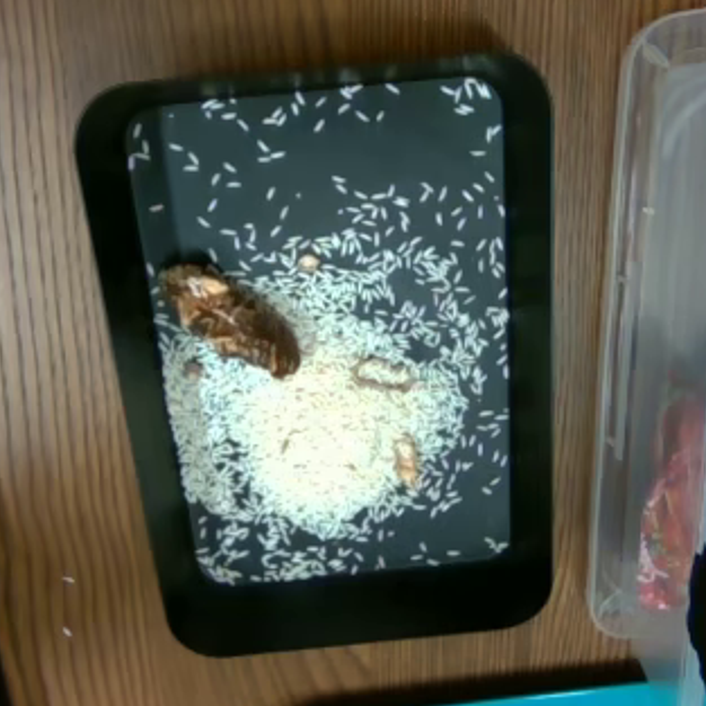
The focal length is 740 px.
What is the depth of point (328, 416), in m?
0.36
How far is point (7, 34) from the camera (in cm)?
30.3
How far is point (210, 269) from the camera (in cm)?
33.3
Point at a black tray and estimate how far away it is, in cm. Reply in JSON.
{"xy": [474, 592], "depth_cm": 39.4}
